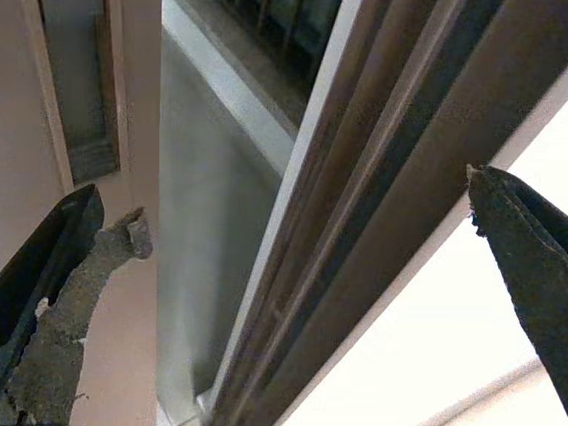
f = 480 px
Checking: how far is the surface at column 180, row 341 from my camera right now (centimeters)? 114.1 centimeters
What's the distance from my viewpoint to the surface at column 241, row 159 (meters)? 1.459 meters
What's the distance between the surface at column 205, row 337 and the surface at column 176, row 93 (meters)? 0.800 meters
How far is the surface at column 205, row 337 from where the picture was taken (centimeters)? 116.1 centimeters
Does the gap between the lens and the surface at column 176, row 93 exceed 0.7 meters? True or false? true
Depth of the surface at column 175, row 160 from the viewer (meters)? 1.399 meters
